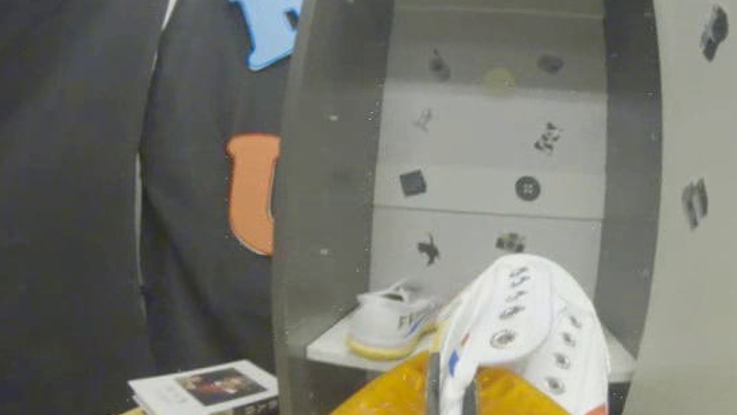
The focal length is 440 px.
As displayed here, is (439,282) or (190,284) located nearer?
(439,282)

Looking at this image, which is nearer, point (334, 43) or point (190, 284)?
point (334, 43)

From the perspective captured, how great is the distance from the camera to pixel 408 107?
2.169 ft

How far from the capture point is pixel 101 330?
3.136ft

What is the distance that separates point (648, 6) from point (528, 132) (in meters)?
0.29

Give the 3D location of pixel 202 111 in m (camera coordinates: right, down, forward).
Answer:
(-0.426, -0.270, 1.039)

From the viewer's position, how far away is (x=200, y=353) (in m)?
1.04

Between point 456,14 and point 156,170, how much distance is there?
82.4 cm

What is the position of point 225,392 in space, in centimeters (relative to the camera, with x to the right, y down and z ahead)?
(-26.4, 37.1, 69.1)

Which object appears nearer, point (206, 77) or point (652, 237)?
point (652, 237)

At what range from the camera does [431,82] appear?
65.1cm

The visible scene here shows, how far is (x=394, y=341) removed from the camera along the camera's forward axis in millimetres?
427

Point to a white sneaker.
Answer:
(539, 334)

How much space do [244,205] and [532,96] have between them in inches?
27.49

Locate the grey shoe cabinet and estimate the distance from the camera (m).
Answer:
(321, 135), 0.453 m

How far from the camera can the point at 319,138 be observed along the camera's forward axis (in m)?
0.45

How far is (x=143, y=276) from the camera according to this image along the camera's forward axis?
1072 millimetres

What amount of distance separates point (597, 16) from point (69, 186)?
3.860 ft

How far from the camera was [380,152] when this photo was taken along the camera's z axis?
2.207 ft
